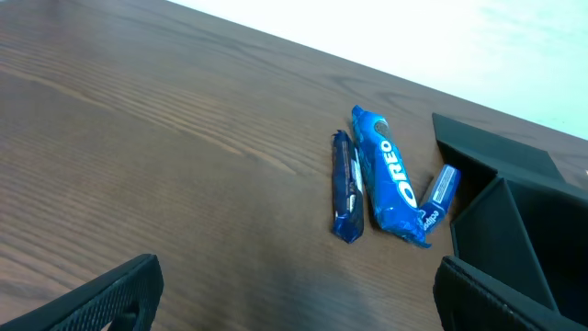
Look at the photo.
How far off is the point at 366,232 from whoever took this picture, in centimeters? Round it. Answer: 29 centimeters
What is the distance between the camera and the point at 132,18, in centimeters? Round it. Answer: 50 centimeters
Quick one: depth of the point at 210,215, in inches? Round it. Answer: 10 inches
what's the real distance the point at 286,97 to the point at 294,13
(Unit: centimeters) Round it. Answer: 24 centimeters
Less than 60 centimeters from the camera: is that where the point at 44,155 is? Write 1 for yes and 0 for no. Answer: 1
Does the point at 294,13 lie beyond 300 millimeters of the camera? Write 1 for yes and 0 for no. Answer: 1
